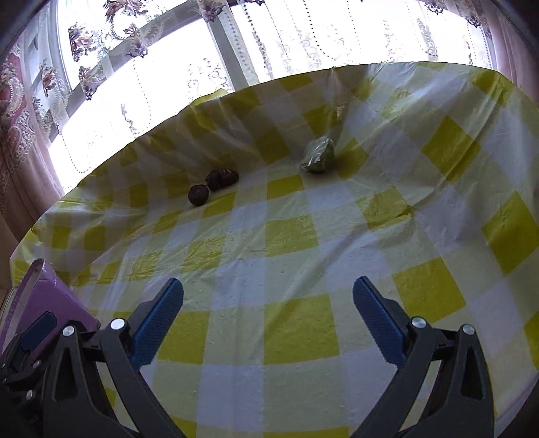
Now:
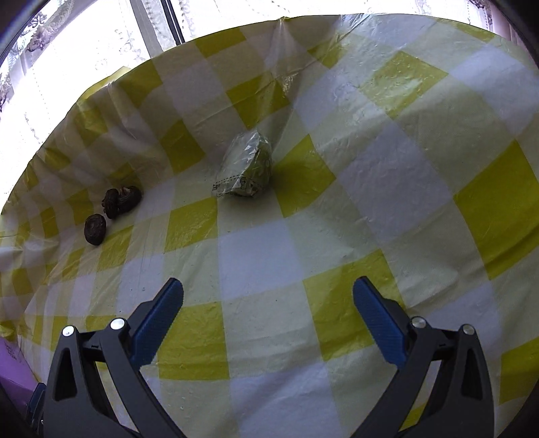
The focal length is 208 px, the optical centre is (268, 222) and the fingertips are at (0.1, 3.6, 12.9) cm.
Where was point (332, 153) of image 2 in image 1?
[366, 144]
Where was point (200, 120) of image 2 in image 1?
[287, 129]
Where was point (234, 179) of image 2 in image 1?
[315, 158]
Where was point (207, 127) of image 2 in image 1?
[291, 134]
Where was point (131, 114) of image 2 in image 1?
[235, 121]
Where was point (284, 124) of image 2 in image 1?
[340, 134]
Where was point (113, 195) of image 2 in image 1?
[217, 173]
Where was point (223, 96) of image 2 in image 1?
[301, 117]
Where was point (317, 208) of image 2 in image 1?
[360, 173]
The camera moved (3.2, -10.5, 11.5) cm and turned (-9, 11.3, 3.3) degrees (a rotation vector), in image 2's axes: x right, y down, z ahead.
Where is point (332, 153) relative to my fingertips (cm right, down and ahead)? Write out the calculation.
Match in image 1: (366, 144)
Lens distortion: too large to triangulate
Depth ~ 14.0 cm
Right of the camera ~ 4.6 cm
Down from the camera ~ -5.0 cm
Offset = (right, down, depth) - fingertips = (4.6, -5.0, 14.0) - (0.1, 3.6, 12.9) = (4.5, -8.6, 1.1) cm
Would the fingertips close on that exact spot? no
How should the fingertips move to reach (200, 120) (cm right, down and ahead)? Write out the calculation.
Match in image 1: (287, 129)
Lens distortion: too large to triangulate
Depth ~ 20.2 cm
Right of the camera ~ -7.5 cm
Down from the camera ~ -11.3 cm
Offset = (right, down, depth) - fingertips = (-7.5, -11.3, 20.2) - (0.1, 3.6, 12.9) = (-7.6, -14.9, 7.3) cm
Would the fingertips close on that exact spot? no
